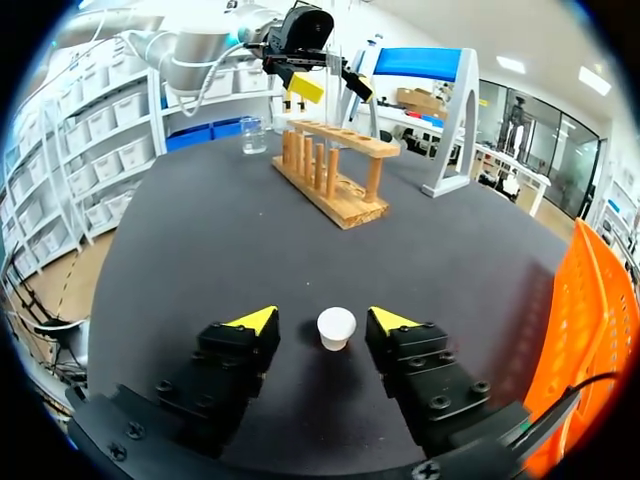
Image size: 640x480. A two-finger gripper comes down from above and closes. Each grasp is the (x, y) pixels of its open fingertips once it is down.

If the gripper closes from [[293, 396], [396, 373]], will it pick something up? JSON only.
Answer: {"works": false, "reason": "misses"}

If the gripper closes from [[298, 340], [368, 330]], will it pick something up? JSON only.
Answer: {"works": true}

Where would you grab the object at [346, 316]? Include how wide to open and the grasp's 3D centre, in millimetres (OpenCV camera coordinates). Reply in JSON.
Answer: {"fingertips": [[301, 331], [366, 341]], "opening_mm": 42, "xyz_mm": [6, 65, 122]}

